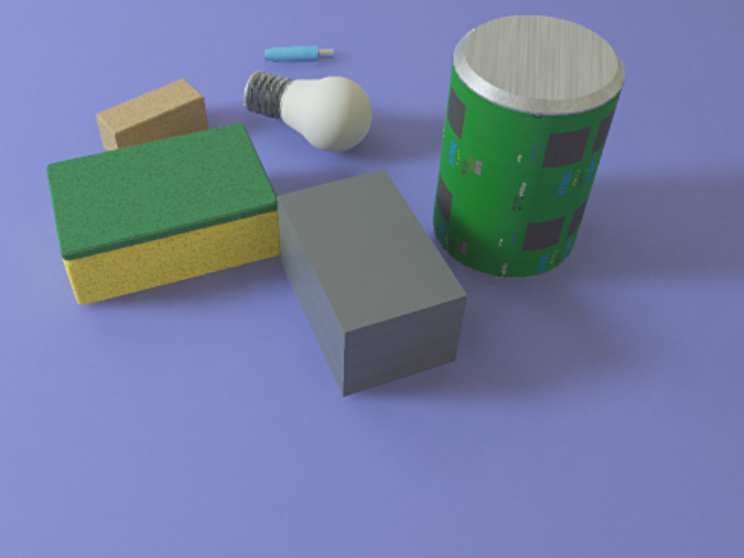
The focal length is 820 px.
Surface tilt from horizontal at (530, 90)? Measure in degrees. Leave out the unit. 2
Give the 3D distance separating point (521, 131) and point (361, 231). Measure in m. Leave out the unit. 0.083
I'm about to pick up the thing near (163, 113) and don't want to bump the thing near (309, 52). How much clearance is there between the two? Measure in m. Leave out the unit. 0.069
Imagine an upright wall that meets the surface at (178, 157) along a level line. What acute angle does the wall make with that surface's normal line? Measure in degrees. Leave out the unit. 0
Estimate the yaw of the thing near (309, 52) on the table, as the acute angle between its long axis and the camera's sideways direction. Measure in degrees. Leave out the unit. 4
